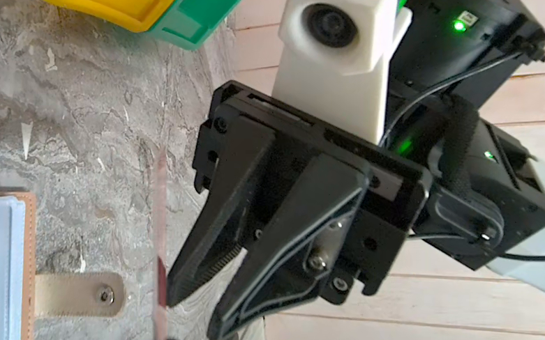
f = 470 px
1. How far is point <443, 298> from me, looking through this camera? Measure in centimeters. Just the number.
84.1
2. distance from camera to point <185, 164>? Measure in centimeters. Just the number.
48.7
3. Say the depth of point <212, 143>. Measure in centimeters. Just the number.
23.5
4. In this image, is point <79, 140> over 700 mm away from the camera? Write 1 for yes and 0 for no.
0
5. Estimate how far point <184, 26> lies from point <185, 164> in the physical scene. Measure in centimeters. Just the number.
14.9
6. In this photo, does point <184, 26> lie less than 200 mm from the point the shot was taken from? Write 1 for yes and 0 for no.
0
